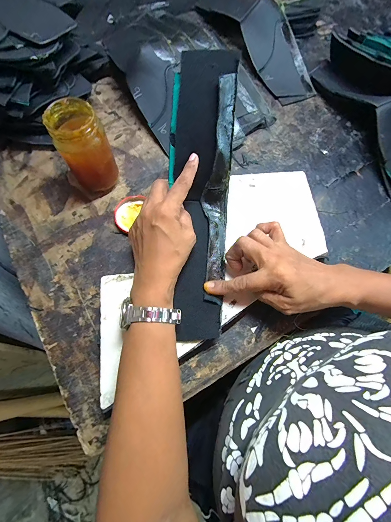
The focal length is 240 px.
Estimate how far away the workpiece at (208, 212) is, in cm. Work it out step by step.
Opposite edges: (208, 50), (188, 342)
Real size ≈ 35.5 cm
Size in pixels = √((208 − 188)² + (342 − 50)²) = 293 px
Depth = focal length × real size ÷ size in pixels = 240 × 35.5 ÷ 293 = 29.1 cm
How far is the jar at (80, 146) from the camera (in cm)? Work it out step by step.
Opposite edges: (57, 99), (110, 190)
Real size ≈ 13.8 cm
Size in pixels = √((110 − 57)² + (190 − 99)²) = 105 px
Depth = focal length × real size ÷ size in pixels = 240 × 13.8 ÷ 105 = 31.5 cm
